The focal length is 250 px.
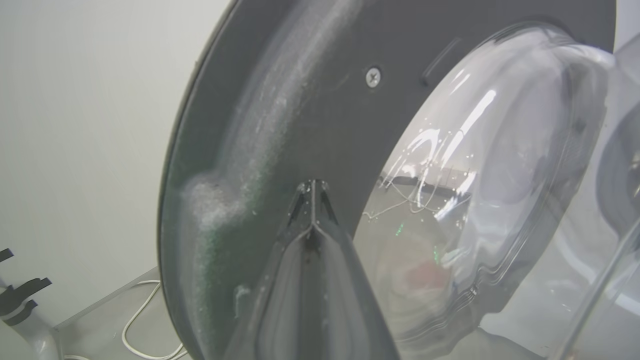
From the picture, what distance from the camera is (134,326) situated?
69.9 centimetres
